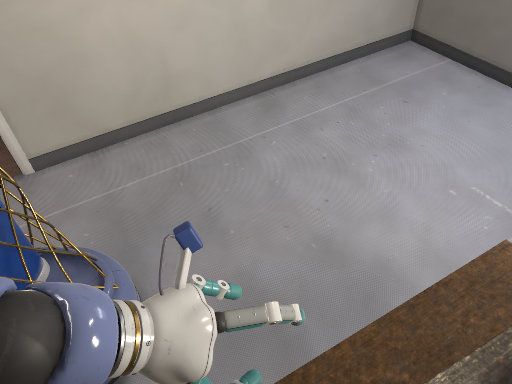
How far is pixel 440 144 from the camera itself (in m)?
2.125

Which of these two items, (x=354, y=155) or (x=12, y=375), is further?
(x=354, y=155)

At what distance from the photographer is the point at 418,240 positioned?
5.540ft

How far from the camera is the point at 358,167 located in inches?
80.05

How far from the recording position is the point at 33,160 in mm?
2111

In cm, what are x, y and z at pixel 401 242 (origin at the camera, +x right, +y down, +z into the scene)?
(59.8, 20.7, 168.6)

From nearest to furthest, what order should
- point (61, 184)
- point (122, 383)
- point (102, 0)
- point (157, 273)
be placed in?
point (122, 383), point (157, 273), point (102, 0), point (61, 184)

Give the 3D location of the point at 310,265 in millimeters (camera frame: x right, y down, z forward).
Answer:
(217, 292, 1630)

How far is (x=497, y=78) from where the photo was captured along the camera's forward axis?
8.282 feet

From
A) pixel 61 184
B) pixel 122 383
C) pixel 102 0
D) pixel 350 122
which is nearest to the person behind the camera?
pixel 122 383

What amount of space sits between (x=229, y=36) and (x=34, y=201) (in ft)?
4.346

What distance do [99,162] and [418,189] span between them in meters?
1.615

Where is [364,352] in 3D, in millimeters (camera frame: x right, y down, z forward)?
(249, 369, 943)

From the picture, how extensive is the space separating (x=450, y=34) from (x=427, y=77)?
0.376 meters

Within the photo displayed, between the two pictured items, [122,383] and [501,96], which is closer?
[122,383]

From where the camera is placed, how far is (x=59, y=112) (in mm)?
2044

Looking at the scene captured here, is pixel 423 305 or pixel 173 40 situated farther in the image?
pixel 173 40

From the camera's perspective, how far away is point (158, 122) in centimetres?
234.8

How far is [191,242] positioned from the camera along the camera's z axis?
373mm

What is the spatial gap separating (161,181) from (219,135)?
1.478ft

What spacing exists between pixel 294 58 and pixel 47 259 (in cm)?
183.8

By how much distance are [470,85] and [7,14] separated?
8.146 feet

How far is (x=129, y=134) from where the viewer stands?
2300 mm
